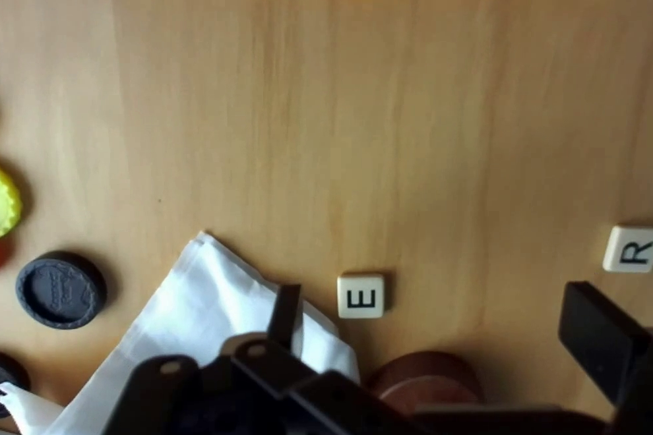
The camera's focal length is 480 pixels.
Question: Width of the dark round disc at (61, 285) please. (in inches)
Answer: Roughly 1.2 inches.

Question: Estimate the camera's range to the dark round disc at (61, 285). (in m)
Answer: The camera is 0.189 meters from the dark round disc at (61, 285).

